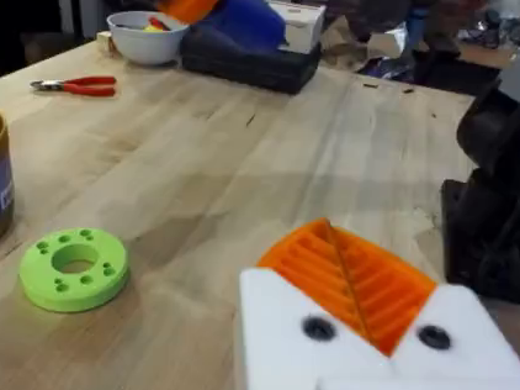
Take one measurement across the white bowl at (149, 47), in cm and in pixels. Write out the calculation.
Real size ~ 12.3 cm
Edge pixels: (112, 38), (181, 38)
Size in the image = 181 - 112 = 69 px
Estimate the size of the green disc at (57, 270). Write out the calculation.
Real size ~ 8.6 cm
Edge pixels: (20, 270), (127, 270)
Size in the image = 127 - 20 = 107 px
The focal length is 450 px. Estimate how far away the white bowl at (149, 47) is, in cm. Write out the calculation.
Depth = focal length * real size / size in the image = 450 * 12.3 / 69 = 80.2 cm
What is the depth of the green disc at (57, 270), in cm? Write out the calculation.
Depth = focal length * real size / size in the image = 450 * 8.6 / 107 = 36.2 cm
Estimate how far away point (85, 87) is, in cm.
73.7
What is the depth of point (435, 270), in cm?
44.0
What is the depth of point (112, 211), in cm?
47.2
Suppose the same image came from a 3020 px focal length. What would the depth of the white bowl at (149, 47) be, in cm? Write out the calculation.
Depth = focal length * real size / size in the image = 3020 * 12.3 / 69 = 538.3 cm
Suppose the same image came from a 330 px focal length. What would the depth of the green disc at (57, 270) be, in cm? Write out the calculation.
Depth = focal length * real size / size in the image = 330 * 8.6 / 107 = 26.5 cm
